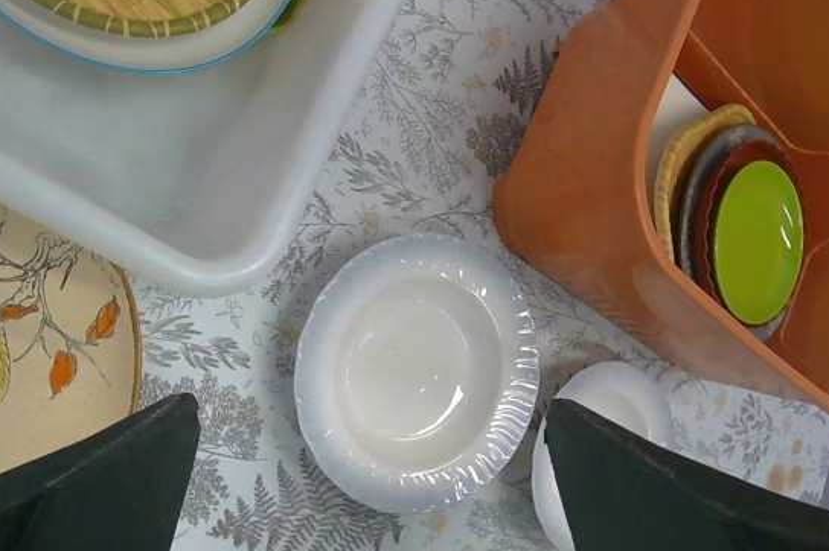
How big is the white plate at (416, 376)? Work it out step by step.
Real span ≈ 20.4 cm
Opposite edges: (401, 238), (431, 508)
Apparent span = √((431 - 401)² + (508 - 238)²) = 272 px
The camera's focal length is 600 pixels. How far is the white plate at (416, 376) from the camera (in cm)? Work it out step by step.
Distance from the camera = focal length × real span / apparent span = 600 × 20.4 / 272 = 45.0 cm
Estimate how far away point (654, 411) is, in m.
0.566
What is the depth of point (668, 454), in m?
0.099
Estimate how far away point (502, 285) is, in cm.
47.0
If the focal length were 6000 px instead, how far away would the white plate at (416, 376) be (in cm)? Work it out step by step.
Distance from the camera = focal length × real span / apparent span = 6000 × 20.4 / 272 = 450.0 cm
